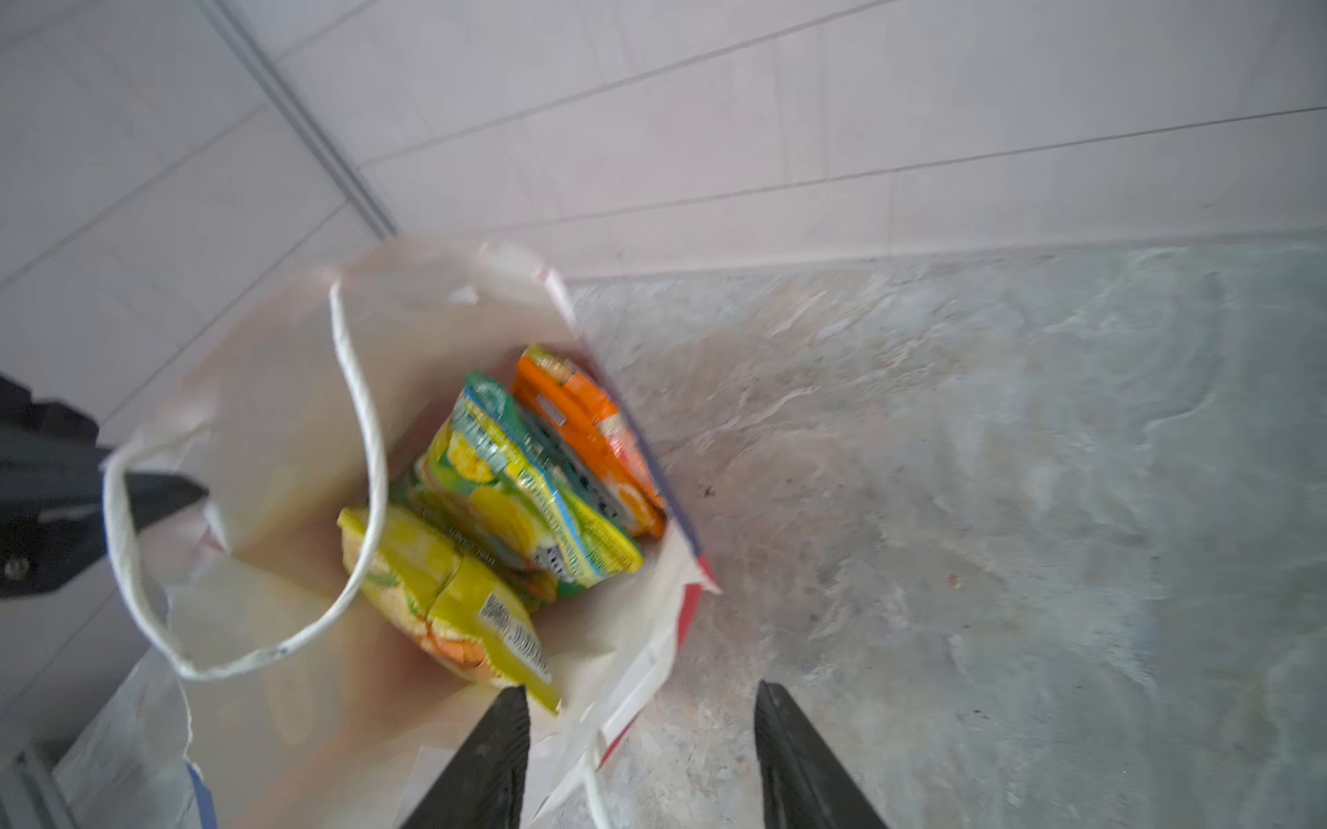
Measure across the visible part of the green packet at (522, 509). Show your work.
True size: about 12.0 cm
Edge pixels: (448, 421), (587, 586)
Size in the image = sqrt((587 - 448)^2 + (586 - 421)^2) = 216 px
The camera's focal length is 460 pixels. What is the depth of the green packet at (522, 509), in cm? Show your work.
Depth = focal length * true size / size in the image = 460 * 12.0 / 216 = 25.6 cm
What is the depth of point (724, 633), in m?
0.324
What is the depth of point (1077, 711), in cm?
24.0
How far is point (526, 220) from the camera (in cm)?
65.6
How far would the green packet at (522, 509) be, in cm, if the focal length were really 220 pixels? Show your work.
Depth = focal length * true size / size in the image = 220 * 12.0 / 216 = 12.2 cm
